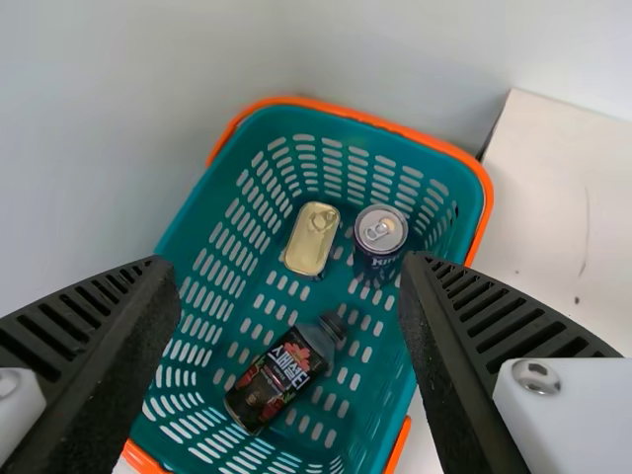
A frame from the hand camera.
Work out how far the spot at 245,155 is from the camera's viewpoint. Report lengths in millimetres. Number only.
423
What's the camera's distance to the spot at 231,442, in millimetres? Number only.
406
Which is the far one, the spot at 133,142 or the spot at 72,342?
spot at 133,142
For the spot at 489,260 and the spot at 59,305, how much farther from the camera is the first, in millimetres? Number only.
302
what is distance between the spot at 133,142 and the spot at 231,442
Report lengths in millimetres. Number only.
339
